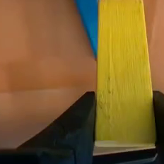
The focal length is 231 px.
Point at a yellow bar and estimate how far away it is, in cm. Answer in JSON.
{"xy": [122, 70], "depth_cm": 10.2}
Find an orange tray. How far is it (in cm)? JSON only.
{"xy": [5, 42], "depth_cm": 17.3}
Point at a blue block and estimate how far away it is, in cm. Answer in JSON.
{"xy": [83, 3], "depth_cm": 15.9}
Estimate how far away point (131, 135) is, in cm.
8.9
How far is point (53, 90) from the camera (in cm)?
20.2
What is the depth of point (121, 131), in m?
0.089
